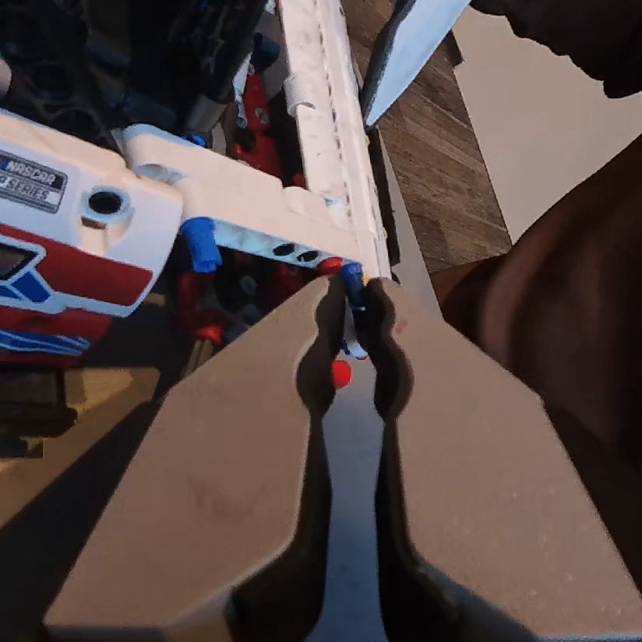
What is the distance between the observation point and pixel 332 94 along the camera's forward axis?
0.169 metres

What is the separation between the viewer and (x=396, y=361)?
103 millimetres

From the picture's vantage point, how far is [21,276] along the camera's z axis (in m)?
0.099

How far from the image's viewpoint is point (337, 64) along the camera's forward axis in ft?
0.579

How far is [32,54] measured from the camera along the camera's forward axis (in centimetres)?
8.9

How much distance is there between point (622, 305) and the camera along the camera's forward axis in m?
0.264

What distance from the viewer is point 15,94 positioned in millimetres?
102

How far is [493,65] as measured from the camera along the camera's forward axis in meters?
2.791

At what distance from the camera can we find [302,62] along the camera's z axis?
0.163 m
